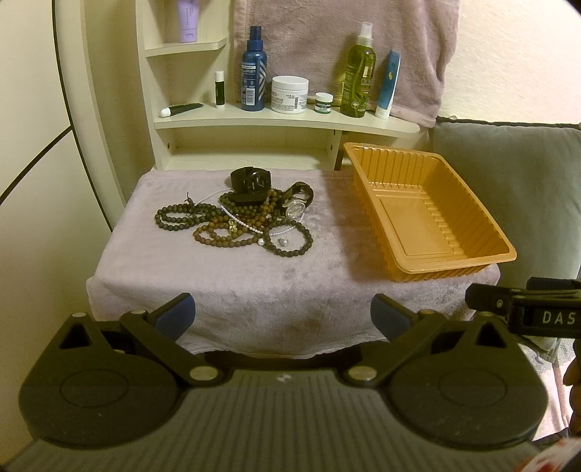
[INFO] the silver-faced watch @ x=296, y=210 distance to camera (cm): 37.6
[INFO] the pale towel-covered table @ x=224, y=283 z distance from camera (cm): 30.1
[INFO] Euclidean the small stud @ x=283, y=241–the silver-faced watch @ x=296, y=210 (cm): 5.6
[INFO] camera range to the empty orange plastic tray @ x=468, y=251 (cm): 35.1
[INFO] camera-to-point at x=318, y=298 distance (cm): 30.7
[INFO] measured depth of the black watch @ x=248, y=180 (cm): 39.5
